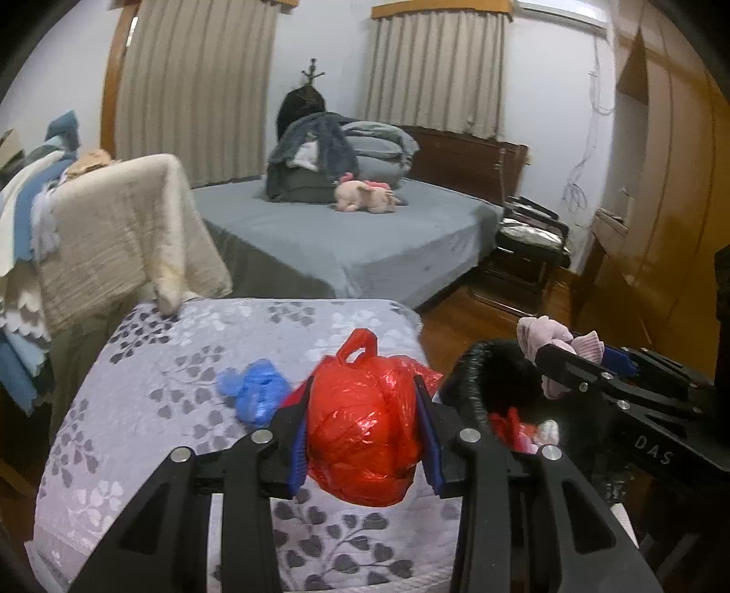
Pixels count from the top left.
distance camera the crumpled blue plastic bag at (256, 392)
1 ft
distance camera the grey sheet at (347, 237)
3 ft
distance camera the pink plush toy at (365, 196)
4 ft
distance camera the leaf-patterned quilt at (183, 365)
1 ft
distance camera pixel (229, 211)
4 ft
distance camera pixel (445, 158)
7 ft
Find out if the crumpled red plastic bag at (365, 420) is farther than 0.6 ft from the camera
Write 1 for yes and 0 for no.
0
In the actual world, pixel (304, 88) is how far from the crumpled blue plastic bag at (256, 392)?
10 ft
